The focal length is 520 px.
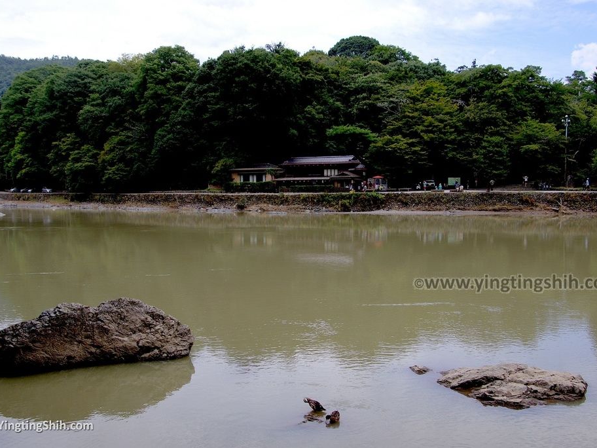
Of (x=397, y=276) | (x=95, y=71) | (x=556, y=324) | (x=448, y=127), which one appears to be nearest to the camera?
(x=556, y=324)

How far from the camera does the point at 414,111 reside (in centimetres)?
4245

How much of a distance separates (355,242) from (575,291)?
9962 mm

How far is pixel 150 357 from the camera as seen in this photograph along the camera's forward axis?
8.28 m

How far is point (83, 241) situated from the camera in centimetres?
2310

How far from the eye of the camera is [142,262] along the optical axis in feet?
57.0

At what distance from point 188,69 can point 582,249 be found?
126 ft

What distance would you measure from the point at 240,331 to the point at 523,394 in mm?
5042

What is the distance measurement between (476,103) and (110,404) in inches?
1665

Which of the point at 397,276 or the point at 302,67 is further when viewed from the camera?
the point at 302,67

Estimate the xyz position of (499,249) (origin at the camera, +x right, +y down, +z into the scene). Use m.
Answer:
(7.73, 0.97, 20.15)

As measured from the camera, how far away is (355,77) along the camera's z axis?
50.6m

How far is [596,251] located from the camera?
1943 cm

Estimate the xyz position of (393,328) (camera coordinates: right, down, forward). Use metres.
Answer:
(1.85, 2.03, 10.13)

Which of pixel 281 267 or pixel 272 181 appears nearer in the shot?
pixel 281 267

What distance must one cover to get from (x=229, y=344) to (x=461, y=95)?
42373mm

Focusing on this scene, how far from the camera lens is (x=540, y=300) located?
12.4m

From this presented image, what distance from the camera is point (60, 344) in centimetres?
782

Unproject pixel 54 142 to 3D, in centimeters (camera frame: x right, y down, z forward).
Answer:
(-2532, -844, 5309)

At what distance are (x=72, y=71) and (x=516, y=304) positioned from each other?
5448 cm

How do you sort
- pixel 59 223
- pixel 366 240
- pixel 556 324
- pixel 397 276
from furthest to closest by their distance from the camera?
pixel 59 223
pixel 366 240
pixel 397 276
pixel 556 324

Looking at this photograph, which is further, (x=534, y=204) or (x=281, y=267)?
(x=534, y=204)

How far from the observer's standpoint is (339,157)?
139 feet
